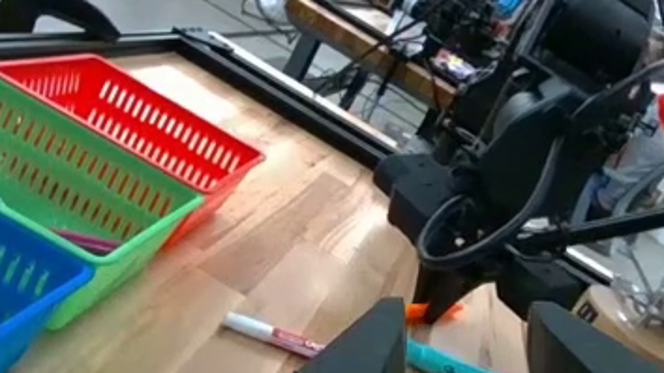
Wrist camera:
As seen in the photo, from the gripper the red basket at (77,81) is off to the left.
As seen in the photo, from the gripper the green basket at (70,180) is off to the left.
The horizontal direction the teal marker at (428,360) must move in the image to reach the red basket at (77,81) is left.
